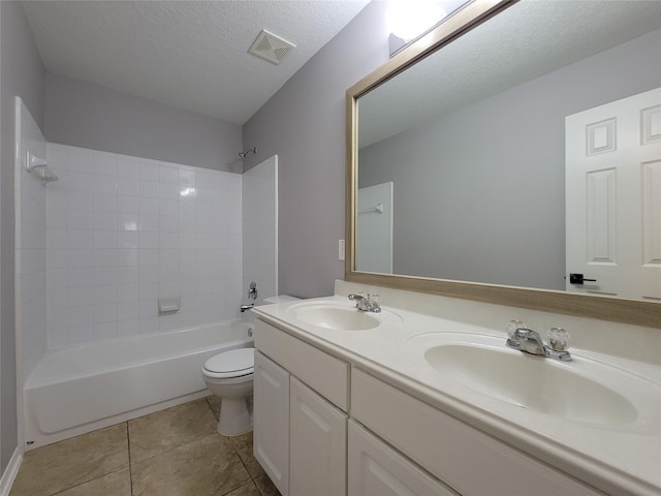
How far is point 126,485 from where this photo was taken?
1211 millimetres

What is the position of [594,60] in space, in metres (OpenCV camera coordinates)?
(0.74, -0.53, 0.74)

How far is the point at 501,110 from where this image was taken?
36.8 inches

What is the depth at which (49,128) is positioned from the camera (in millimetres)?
1902

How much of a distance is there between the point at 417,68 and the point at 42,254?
2.59 metres

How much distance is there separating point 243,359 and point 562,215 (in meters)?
1.74

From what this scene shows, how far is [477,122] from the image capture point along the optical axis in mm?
1003

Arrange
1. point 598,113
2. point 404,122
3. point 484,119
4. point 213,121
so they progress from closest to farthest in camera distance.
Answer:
point 598,113
point 484,119
point 404,122
point 213,121

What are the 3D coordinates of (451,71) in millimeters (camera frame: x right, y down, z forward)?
(501, -726, 1079)

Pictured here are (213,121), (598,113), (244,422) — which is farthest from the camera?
(213,121)

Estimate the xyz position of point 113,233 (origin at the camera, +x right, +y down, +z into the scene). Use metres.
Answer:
(-1.76, -0.12, 2.11)

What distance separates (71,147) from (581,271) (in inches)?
120

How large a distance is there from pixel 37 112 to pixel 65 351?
5.38ft

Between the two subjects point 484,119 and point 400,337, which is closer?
point 400,337

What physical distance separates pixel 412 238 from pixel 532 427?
0.87 meters

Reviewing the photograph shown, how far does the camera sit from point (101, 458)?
137cm

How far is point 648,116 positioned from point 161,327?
2992 mm

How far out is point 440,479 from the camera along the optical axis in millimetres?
520

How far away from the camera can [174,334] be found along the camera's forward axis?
230 cm

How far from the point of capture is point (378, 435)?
0.64m

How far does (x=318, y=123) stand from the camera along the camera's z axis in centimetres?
169

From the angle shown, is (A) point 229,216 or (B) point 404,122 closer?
(B) point 404,122

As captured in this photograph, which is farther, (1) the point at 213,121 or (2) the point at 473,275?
(1) the point at 213,121
